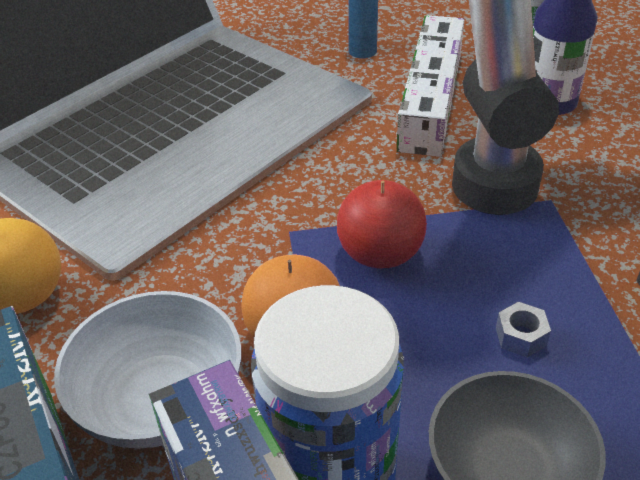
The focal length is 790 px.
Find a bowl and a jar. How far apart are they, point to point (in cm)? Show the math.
Bowl: pixel (138, 361), depth ≈ 54.7 cm
Jar: pixel (330, 383), depth ≈ 36.4 cm
Gap across the image ≈ 13.2 cm
Depth gap = 54.7 - 36.4 = 18.3 cm
Straight-line distance = √(gap across the image² + depth gap²) = √(13.2² + 18.3²) = 22.6 cm
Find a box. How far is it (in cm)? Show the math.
Position in the image: (430, 87)
Edge pixels: (407, 80), (453, 89)
Size in the image = √((453 - 407)² + (89 - 80)²) = 47 px
Real size ≈ 4.4 cm
Distance from the camera = focal length × real size / size in the image = 790 × 4.4 / 47 = 74.0 cm
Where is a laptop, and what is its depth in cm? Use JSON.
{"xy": [146, 120], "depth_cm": 74.6}
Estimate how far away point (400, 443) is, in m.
0.496
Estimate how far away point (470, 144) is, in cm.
66.5
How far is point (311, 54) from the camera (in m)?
0.853
